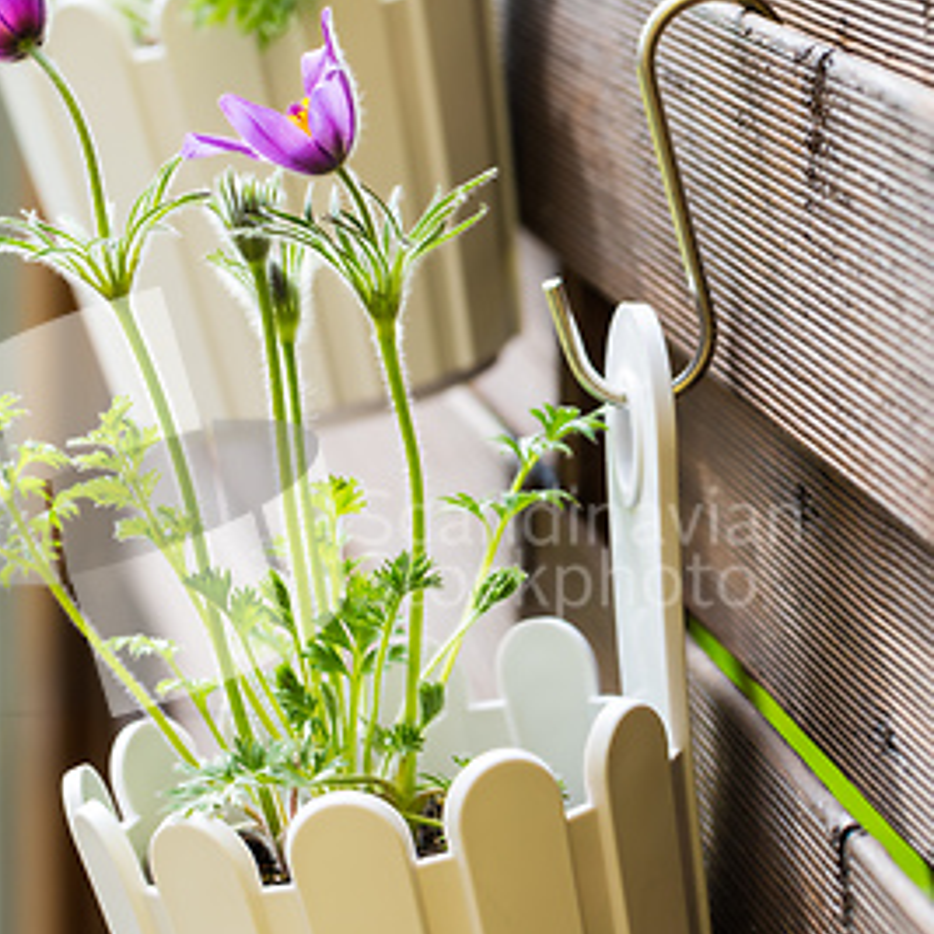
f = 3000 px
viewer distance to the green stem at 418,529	613 millimeters
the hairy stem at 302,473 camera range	618 millimeters
